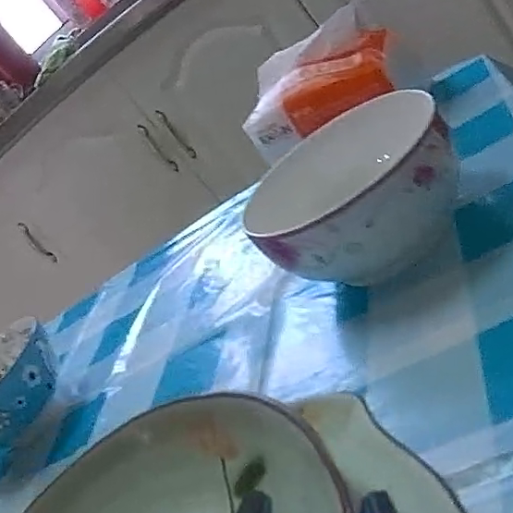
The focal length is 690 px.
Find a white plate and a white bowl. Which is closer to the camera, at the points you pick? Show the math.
White plate: at (160, 476), depth ≈ 18.9 cm
White bowl: at (360, 201), depth ≈ 29.3 cm
Comparison: 18.9 < 29.3
Closer to the camera: white plate
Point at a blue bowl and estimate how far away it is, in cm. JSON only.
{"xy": [6, 389], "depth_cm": 43.0}
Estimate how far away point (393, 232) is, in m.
0.308
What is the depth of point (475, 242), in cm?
32.0
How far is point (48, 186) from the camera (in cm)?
134.8
